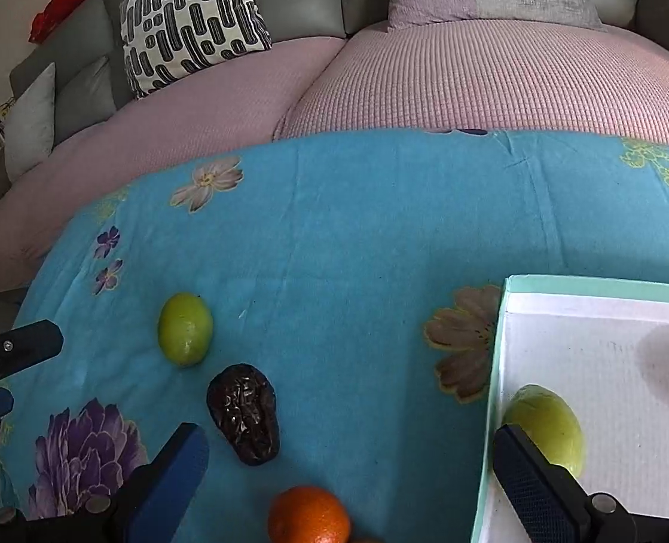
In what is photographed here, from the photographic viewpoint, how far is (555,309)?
169 millimetres

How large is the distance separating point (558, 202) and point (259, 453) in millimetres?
249

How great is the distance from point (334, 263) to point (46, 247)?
2.526 feet

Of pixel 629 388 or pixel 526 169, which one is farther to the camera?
pixel 526 169

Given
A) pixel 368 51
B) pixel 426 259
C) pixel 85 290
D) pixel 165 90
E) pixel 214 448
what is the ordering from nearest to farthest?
pixel 214 448 → pixel 426 259 → pixel 85 290 → pixel 368 51 → pixel 165 90

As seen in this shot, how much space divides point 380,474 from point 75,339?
0.300 meters

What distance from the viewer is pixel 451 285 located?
0.209 meters

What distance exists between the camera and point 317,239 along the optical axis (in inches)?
10.30

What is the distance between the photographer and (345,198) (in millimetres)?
280

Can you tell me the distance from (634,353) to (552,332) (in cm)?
5.2

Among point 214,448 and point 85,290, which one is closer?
point 214,448

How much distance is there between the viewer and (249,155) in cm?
36.4

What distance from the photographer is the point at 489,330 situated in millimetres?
186

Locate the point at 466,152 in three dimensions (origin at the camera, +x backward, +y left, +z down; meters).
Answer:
(-0.280, -0.107, -0.102)

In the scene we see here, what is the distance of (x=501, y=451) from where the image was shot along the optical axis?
9.6 cm

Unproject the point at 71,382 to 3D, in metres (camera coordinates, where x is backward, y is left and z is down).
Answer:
(-0.250, 0.233, 0.087)

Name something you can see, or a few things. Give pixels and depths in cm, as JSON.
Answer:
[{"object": "tray", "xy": [648, 297], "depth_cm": 14.1}, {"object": "green fruit", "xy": [553, 429], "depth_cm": 11.2}, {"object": "blue floral cloth", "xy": [379, 249], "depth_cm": 24.0}]

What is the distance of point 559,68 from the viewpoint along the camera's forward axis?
0.339 meters
